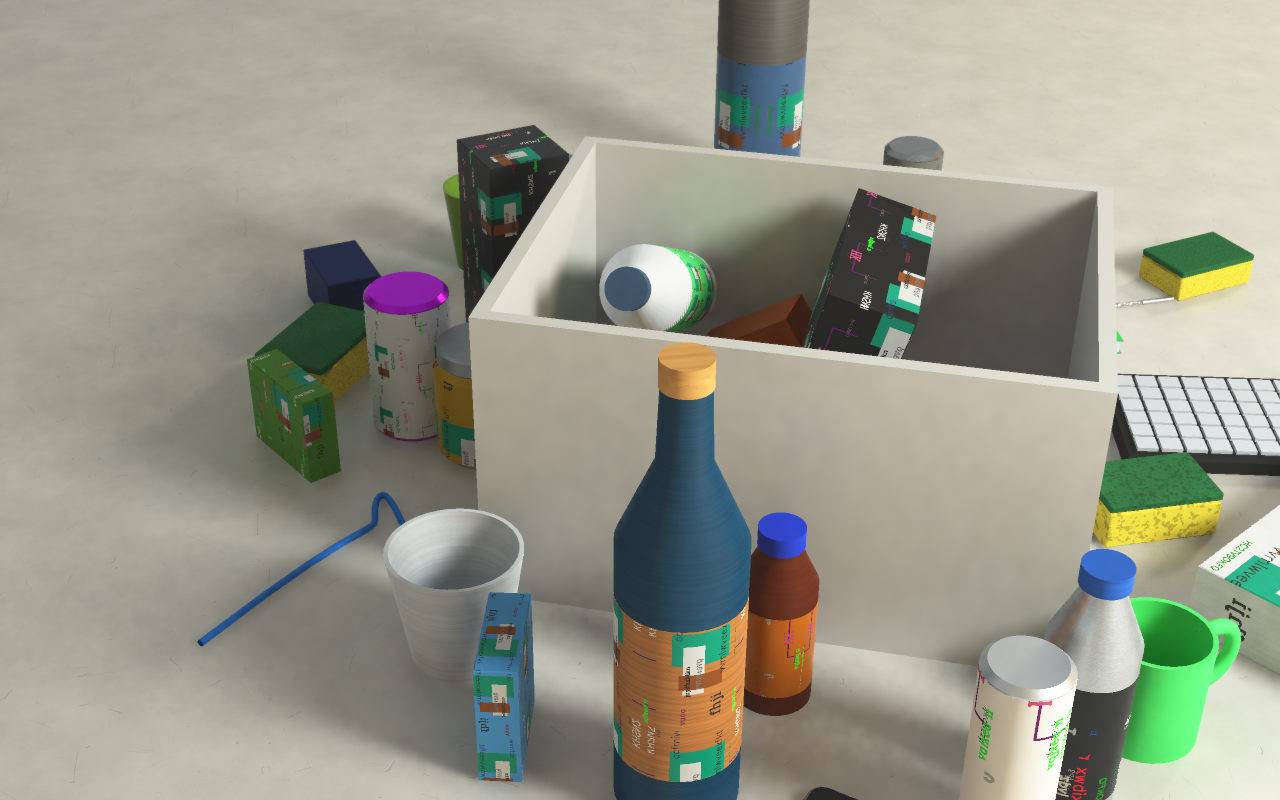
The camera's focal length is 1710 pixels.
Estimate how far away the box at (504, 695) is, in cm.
102.4
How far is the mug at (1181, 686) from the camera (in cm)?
105.3
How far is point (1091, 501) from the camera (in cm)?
105.2
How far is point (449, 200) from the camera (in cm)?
157.4
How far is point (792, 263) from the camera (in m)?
1.34
